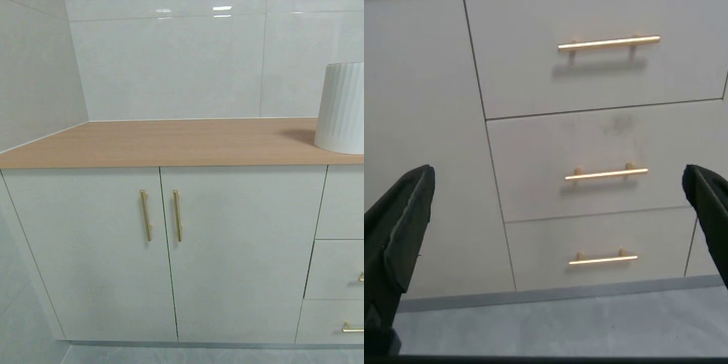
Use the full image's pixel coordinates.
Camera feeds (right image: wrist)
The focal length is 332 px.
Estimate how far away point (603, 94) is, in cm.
55.6
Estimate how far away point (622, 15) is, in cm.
49.0
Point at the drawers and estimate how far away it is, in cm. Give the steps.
Location: (605, 151)
Opposite edges: (498, 171), (715, 152)
Apparent size = √((715 - 498)² + (171 - 152)²) = 218 px
Physical size ≈ 41.6 cm
Distance from the camera = focal length × physical size / apparent size = 332 × 41.6 / 218 = 63.4 cm
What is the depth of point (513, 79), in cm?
53.5
